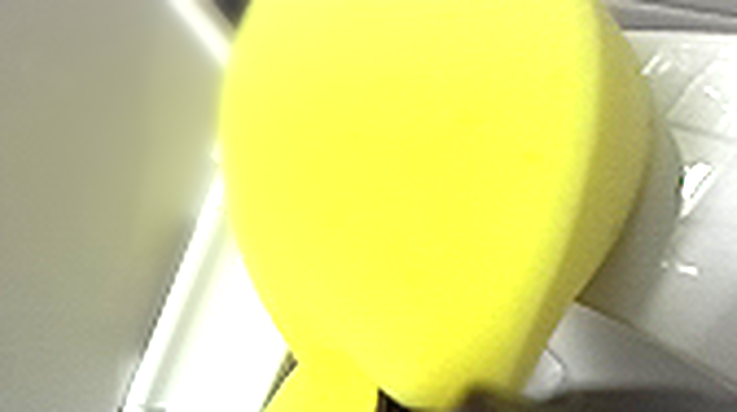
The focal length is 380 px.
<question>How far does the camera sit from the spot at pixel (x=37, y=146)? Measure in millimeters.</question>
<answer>Approximately 180mm.</answer>
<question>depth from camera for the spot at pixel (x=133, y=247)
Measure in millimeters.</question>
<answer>Approximately 214mm.</answer>
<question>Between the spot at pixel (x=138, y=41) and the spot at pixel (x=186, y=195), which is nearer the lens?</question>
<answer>The spot at pixel (x=138, y=41).</answer>
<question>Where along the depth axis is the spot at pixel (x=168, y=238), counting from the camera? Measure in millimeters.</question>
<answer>Approximately 222mm.</answer>
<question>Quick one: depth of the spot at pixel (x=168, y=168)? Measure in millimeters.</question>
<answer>Approximately 212mm.</answer>
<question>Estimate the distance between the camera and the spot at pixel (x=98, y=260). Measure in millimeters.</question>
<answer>Approximately 207mm.</answer>
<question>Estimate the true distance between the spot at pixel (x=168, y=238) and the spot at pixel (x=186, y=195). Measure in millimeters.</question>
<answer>Approximately 28mm.</answer>
